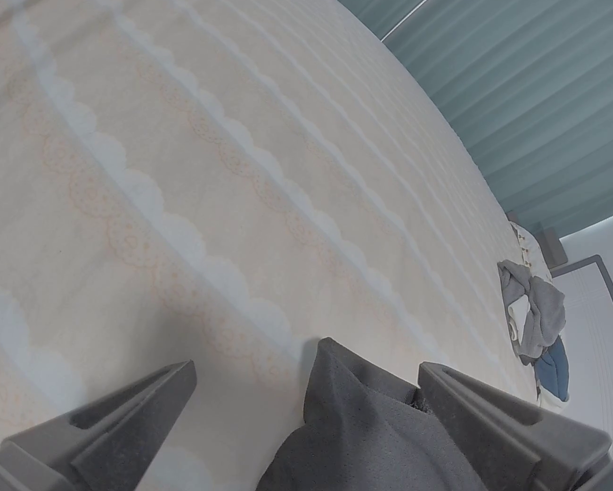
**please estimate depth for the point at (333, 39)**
383 mm

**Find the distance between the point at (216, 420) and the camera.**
82 mm

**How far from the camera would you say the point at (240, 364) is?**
98 mm

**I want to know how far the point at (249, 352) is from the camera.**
103 mm

